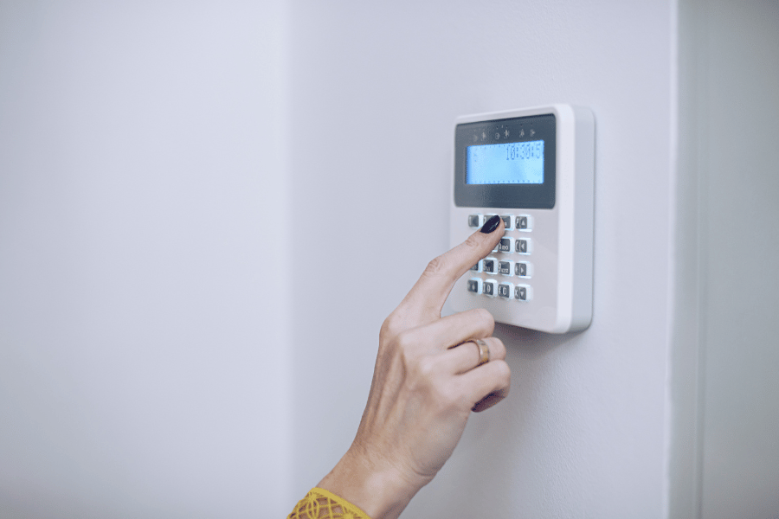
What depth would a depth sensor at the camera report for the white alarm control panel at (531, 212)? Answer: Roughly 50cm from the viewpoint.
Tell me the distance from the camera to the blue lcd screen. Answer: Roughly 53cm.
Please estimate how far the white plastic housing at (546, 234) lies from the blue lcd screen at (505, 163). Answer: Around 6cm, point to point.
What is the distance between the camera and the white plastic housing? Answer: Roughly 49cm from the viewpoint.
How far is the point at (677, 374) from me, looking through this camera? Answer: Close to 46cm.
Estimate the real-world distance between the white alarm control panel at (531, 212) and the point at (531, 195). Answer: Estimated: 1cm.
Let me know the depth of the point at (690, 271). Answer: 46cm or so.
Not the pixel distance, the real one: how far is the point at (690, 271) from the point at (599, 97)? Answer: I'd say 13cm.
